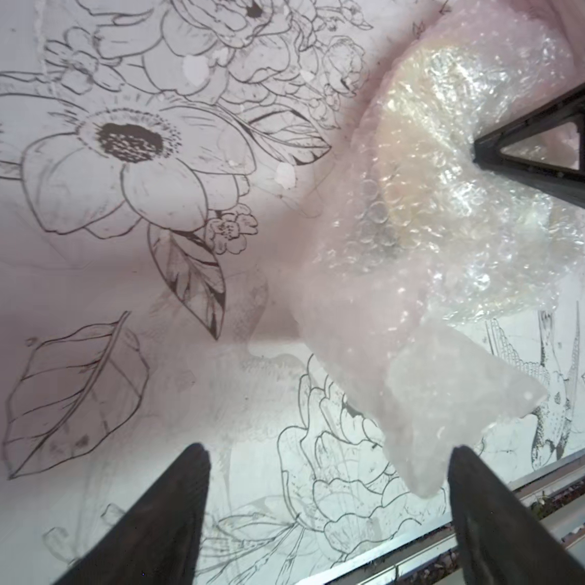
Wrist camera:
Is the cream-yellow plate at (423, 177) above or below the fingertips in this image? Above.
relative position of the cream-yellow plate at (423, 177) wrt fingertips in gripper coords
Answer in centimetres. Right by 4.8 centimeters; up by 4.4 centimeters; forward by 12.6 centimeters.
